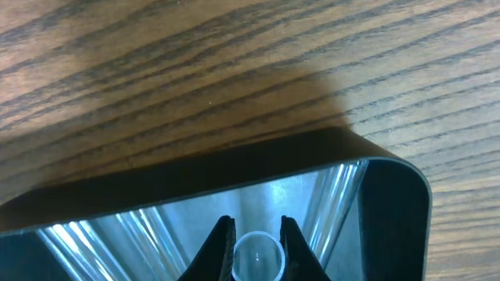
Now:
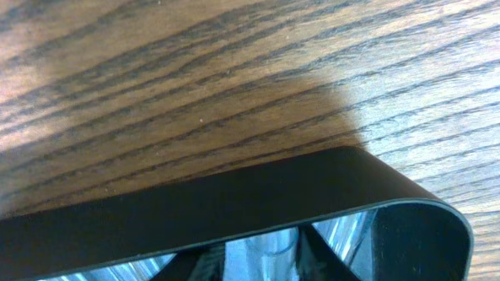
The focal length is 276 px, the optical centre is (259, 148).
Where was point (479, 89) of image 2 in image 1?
[447, 78]
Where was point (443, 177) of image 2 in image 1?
[421, 157]
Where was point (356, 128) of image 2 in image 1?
[343, 111]
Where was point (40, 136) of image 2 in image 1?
[74, 115]
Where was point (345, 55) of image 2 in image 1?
[332, 47]
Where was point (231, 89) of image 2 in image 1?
[236, 76]
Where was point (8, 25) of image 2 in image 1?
[55, 21]
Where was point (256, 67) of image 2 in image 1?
[257, 57]
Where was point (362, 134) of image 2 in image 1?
[348, 117]
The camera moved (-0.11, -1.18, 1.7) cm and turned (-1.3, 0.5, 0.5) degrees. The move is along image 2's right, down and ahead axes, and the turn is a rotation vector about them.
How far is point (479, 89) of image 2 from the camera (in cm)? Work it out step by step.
Match in image 1: (447, 78)
Lens distortion: small
Without the rotation = (447, 78) rotated by (1.3, -0.5, -0.5) degrees = (444, 70)
Parallax in x = 444 − 479 = -35 px
Pixels from centre = 444 − 259 = 185 px
Depth = (focal length × move right − pixels from centre × move ahead) / parallax = (276 × (-0.11) − 185 × 1.7) / (-35) = (-30.36 − 314.5) / (-35) = -344.86 / (-35) = 9.9 cm
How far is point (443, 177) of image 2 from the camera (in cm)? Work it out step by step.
Match in image 1: (421, 157)
Lens distortion: small
Without the rotation = (421, 157) rotated by (1.3, -0.5, -0.5) degrees = (418, 149)
Parallax in y = 149 − 177 = -28 px
Pixels from centre = 149 − 148 = 1 px
Depth = (focal length × move down − pixels from centre × move ahead) / parallax = (276 × (-1.18) − 1 × 1.7) / (-28) = (-325.68 − 1.7) / (-28) = -327.38 / (-28) = 11.7 cm
